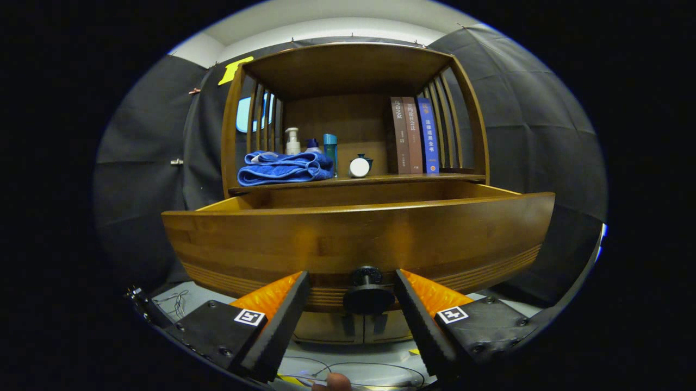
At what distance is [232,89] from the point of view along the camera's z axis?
25.2cm

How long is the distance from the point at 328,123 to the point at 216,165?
886mm

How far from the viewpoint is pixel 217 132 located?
33.63 inches

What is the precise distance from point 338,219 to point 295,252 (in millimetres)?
52

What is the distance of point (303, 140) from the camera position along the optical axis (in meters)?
0.61

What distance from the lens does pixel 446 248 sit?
0.14m

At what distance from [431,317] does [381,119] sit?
2.252 ft

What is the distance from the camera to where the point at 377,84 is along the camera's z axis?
1.599ft

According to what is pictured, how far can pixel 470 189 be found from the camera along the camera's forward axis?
0.961ft

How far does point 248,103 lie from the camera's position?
0.83 metres

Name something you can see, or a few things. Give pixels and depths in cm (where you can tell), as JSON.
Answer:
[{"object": "dark round knob", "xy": [368, 290]}, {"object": "dark-capped bottle", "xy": [312, 145], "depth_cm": 51.8}, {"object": "folded blue towel", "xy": [285, 166], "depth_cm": 31.1}, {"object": "wooden cabinet", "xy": [348, 70], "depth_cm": 38.4}, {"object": "countertop", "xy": [380, 178], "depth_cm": 30.1}]

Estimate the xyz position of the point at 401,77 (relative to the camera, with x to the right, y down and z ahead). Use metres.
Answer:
(0.159, -0.466, 0.423)

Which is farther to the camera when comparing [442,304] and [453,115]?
[453,115]

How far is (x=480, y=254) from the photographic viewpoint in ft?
0.47

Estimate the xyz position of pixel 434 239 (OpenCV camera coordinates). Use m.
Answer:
(0.069, 0.036, 0.138)

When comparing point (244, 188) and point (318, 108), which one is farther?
point (318, 108)

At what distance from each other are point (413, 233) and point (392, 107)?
18.28 inches

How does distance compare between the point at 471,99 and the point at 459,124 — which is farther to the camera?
the point at 459,124
